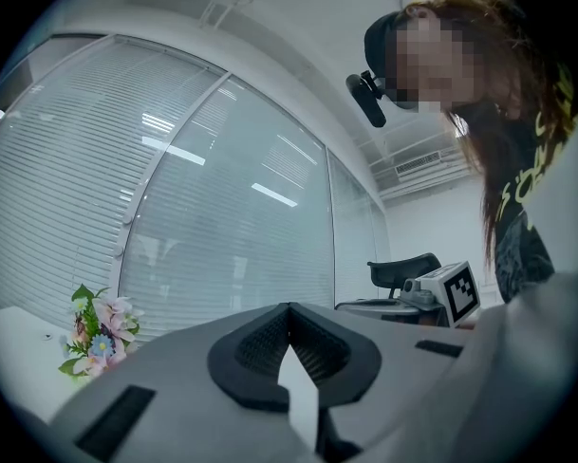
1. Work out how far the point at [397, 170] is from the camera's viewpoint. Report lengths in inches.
It's about 87.1 in away.
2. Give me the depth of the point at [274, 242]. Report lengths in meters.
That's 0.678 m.
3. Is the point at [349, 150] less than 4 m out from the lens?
yes
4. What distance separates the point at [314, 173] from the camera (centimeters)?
Maybe 106.2 cm.
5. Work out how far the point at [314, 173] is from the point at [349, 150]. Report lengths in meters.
My estimate is 1.398 m.
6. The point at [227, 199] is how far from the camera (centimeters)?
About 55.6 cm from the camera.
